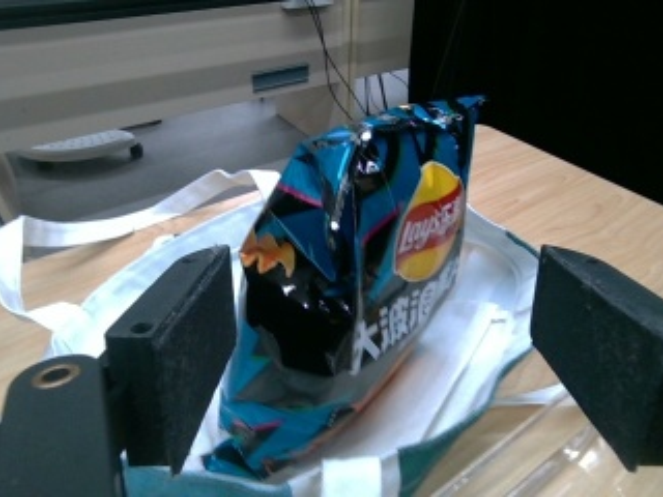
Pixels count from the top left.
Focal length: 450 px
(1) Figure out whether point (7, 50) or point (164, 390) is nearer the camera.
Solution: point (164, 390)
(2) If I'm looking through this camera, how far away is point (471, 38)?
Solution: around 1358mm
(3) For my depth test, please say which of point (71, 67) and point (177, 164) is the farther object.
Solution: point (177, 164)
